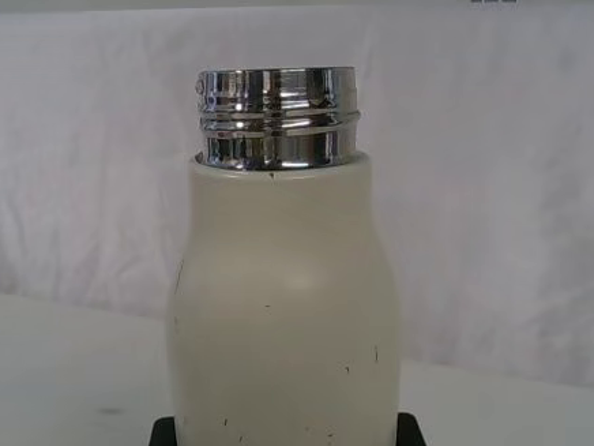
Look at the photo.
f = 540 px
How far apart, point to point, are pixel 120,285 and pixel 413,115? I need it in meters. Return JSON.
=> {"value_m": 0.374}
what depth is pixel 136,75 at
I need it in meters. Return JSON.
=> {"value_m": 0.559}
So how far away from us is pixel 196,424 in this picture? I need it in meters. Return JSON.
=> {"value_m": 0.136}
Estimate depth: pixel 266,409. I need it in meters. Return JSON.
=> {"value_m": 0.128}
